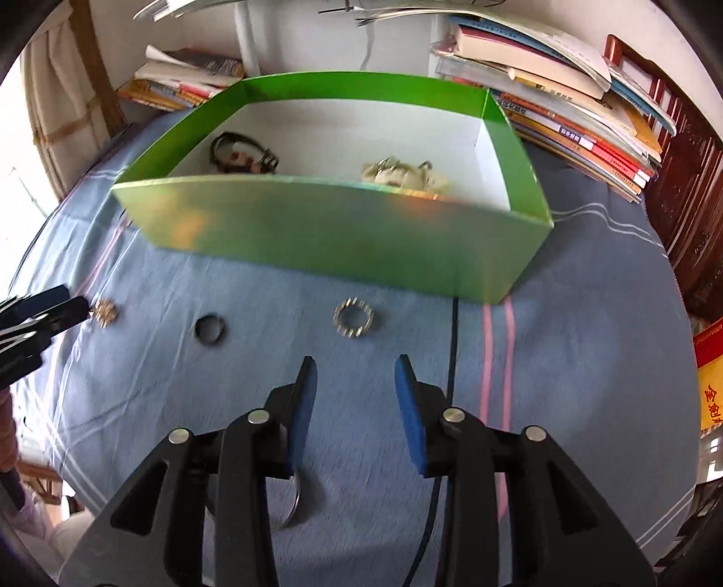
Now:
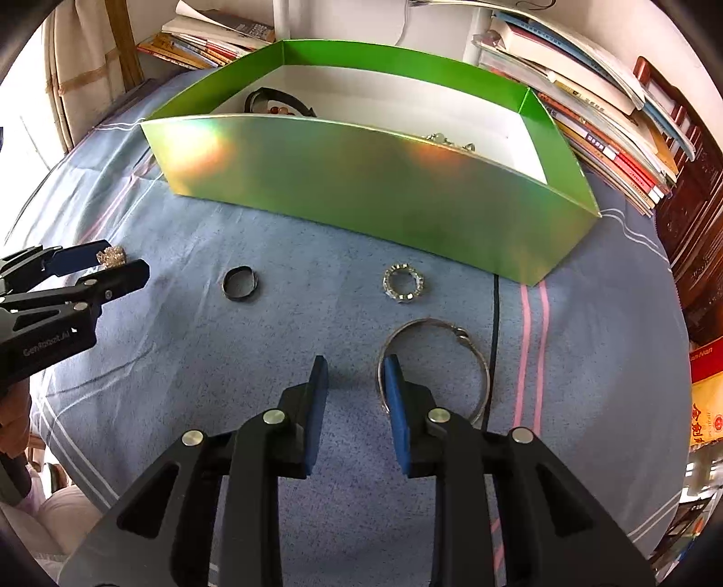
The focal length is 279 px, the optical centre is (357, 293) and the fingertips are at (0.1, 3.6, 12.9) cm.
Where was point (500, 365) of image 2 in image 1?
[458, 392]
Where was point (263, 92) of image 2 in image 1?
[226, 137]
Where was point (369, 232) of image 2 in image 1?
[324, 271]
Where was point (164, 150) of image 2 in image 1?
[137, 211]
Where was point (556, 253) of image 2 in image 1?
[513, 268]
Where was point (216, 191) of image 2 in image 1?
[187, 244]
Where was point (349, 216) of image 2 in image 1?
[306, 258]
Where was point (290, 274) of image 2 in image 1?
[252, 318]
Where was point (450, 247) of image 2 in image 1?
[406, 278]
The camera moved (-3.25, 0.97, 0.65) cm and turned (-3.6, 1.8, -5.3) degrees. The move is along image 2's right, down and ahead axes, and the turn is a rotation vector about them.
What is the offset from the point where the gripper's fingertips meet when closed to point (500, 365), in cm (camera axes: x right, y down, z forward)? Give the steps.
Match in image 1: (458, 392)
Lens distortion: too large to triangulate
Depth by eye ≈ 13.5 cm
Right of the camera ≈ 7.9 cm
Down from the camera ≈ 4.0 cm
Offset = (right, down, depth) - fingertips = (7.9, 4.0, 13.5) - (0.1, 3.6, 12.9) = (7.8, 0.4, 0.6) cm
Between the fingers? no
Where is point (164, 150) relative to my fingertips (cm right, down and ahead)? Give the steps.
Match in image 1: (137, 211)
Lens distortion: too large to triangulate
Depth by eye ≈ 13.5 cm
Right of the camera ≈ -13.0 cm
Down from the camera ≈ -9.6 cm
Offset = (right, down, depth) - fingertips = (-13.0, -9.6, 13.5) - (0.1, 3.6, 12.9) = (-13.1, -13.2, 0.6) cm
Between the fingers? no
